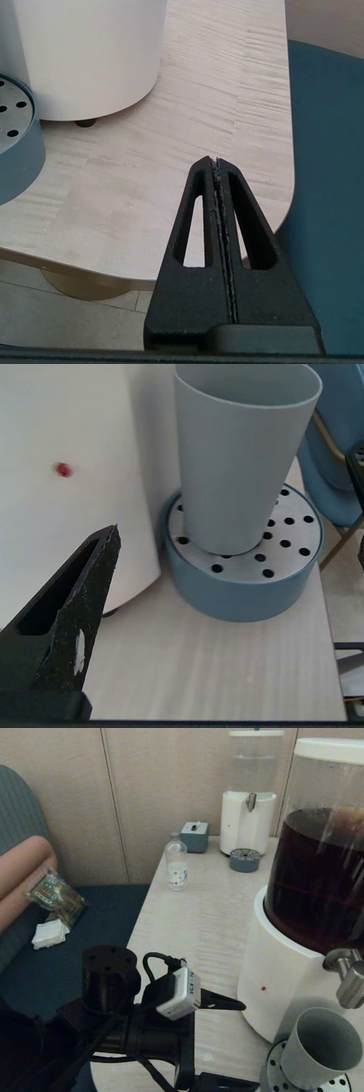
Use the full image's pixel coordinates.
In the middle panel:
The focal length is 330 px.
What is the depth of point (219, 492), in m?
0.196
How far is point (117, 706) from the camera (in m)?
0.215
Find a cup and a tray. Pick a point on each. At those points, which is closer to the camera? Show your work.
Cup: at (241, 455), depth ≈ 17.2 cm
Tray: at (241, 586), depth ≈ 22.4 cm
Compare the depths: 17.2 < 22.4
Closer to the camera: cup
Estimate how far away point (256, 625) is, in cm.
25.4
